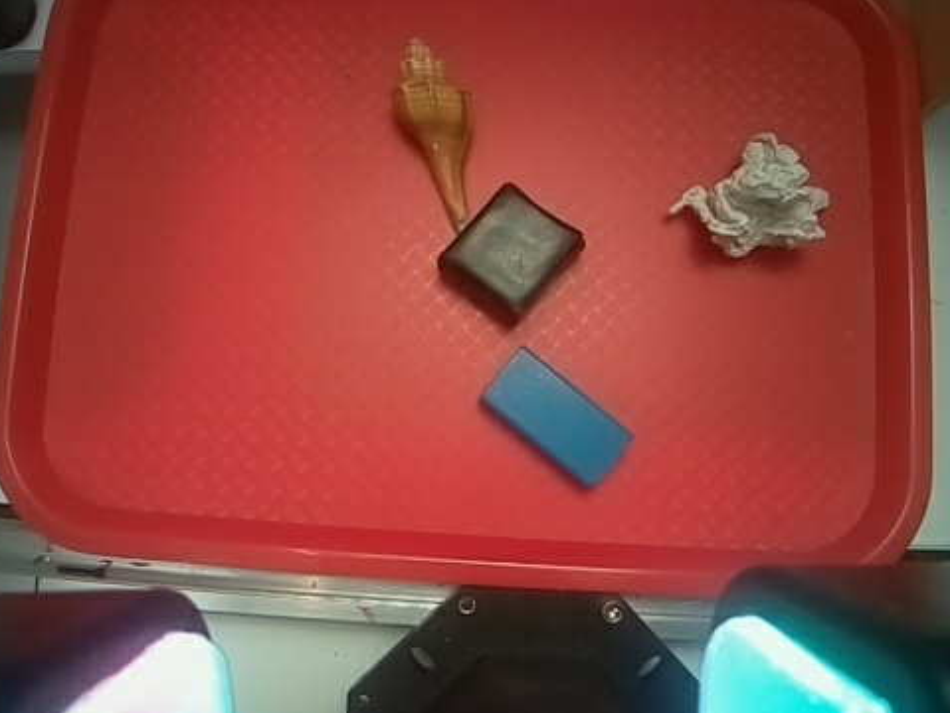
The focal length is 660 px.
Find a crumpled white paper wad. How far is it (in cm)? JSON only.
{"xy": [757, 199], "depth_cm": 28.5}
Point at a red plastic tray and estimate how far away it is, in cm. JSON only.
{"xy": [240, 418], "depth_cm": 29.7}
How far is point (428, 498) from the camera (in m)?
0.29
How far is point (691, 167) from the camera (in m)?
0.30
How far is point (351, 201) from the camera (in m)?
0.30
